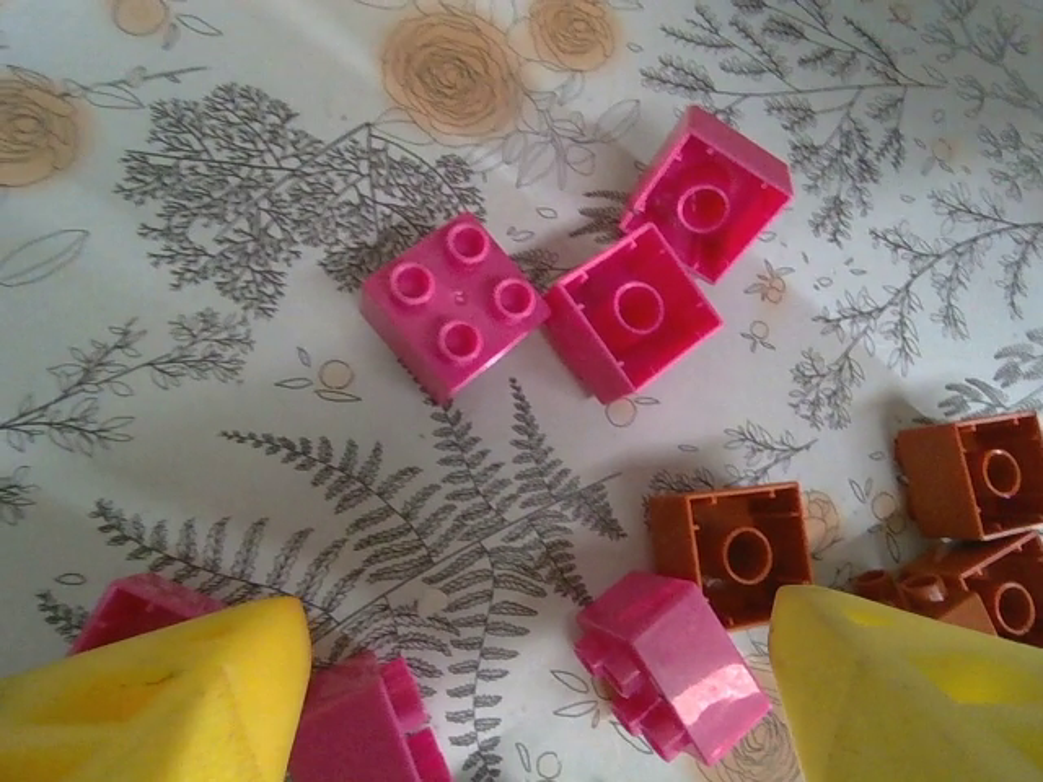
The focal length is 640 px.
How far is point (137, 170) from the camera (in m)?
0.148
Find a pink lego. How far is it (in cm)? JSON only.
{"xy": [690, 696], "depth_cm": 12.7}
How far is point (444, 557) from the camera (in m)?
0.150
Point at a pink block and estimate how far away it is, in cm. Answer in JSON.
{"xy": [450, 305], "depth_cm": 14.2}
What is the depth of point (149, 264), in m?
0.145
